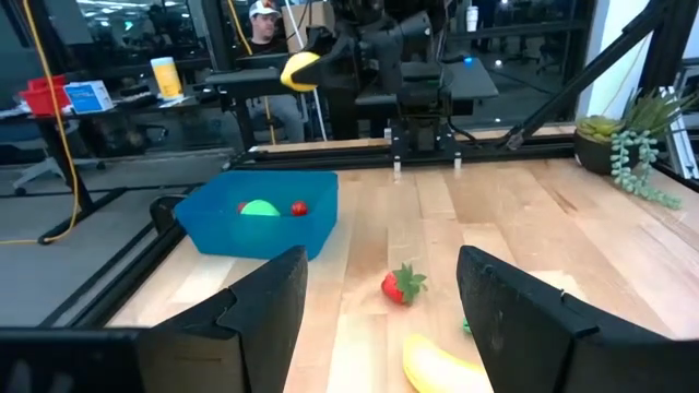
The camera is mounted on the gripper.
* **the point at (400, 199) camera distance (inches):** 21.1
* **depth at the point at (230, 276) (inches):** 16.0
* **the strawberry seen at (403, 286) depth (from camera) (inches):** 13.1
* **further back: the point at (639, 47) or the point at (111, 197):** point at (111, 197)
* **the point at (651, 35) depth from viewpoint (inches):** 20.8
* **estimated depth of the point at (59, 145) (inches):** 92.2
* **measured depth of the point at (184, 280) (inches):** 16.1
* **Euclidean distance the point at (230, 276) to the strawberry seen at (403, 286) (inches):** 8.0
